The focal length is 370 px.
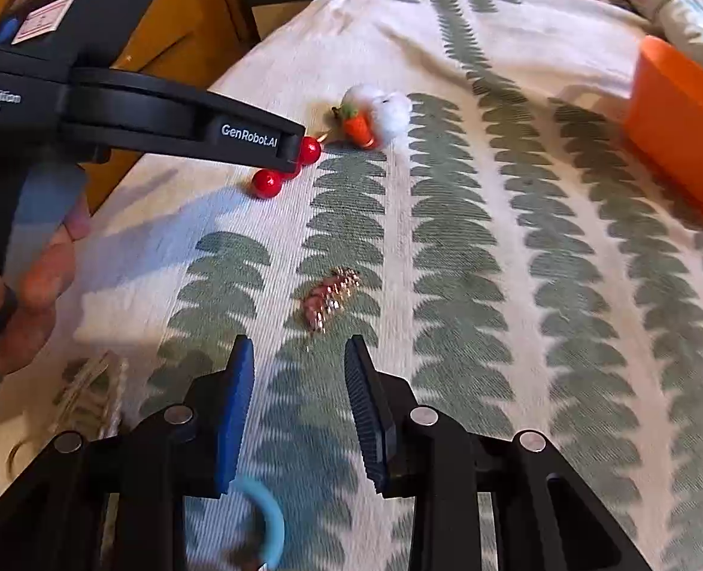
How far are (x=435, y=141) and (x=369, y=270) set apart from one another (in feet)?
0.398

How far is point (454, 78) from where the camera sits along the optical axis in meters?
0.285

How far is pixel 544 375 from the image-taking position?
0.485 ft

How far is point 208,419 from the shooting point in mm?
78

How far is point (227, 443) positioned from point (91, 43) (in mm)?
100

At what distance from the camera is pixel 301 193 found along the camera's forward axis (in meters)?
0.226

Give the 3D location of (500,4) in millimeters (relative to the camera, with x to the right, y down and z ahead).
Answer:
(262, -433, 433)

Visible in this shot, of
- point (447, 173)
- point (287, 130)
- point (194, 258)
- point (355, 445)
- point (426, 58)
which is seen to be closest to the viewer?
point (287, 130)

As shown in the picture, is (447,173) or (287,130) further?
(447,173)

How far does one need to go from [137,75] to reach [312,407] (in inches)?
5.48

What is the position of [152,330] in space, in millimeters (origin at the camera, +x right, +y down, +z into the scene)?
(-103, 25, 174)

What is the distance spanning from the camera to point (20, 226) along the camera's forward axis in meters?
0.073

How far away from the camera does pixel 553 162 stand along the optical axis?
0.746ft

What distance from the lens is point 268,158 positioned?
0.117m

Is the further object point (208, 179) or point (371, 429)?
point (208, 179)

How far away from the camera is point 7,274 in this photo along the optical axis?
74 millimetres

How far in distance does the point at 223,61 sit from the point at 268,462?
154.7 centimetres
